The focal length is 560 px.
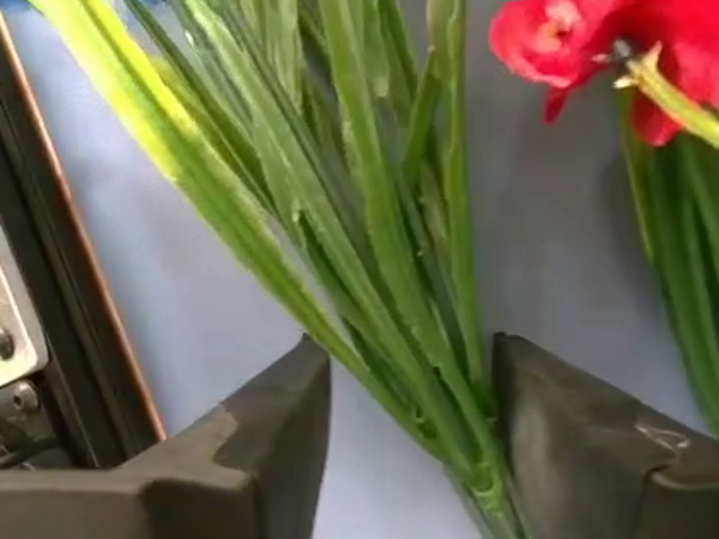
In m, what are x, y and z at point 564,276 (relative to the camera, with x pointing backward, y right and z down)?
(-0.106, 0.039, 0.001)

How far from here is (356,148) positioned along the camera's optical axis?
0.092 m

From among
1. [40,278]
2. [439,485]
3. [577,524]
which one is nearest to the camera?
[577,524]

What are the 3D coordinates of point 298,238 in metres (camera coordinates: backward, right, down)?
(-0.095, -0.010, -0.005)

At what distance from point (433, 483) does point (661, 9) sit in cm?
10.1

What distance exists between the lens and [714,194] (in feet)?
0.263

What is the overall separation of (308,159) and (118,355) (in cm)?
9.7

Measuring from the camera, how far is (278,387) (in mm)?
80

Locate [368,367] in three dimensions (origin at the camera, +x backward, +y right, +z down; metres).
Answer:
(-0.101, 0.002, 0.018)

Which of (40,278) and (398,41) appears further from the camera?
(40,278)

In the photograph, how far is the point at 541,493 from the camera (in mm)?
83

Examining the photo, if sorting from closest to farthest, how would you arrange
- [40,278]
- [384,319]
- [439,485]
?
[384,319] → [439,485] → [40,278]

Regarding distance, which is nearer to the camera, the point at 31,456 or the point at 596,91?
the point at 596,91

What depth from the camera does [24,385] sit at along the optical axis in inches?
5.56

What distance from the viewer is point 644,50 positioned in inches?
2.44

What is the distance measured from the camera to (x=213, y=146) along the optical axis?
0.090 m

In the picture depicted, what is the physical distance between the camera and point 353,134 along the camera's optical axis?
0.303 feet

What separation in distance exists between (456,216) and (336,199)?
0.021 metres

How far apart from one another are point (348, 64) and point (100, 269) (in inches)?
4.05

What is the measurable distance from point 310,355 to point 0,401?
0.336 ft

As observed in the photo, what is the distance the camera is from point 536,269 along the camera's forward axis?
0.355 feet

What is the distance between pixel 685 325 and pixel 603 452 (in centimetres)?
3.4

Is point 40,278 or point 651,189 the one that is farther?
point 40,278
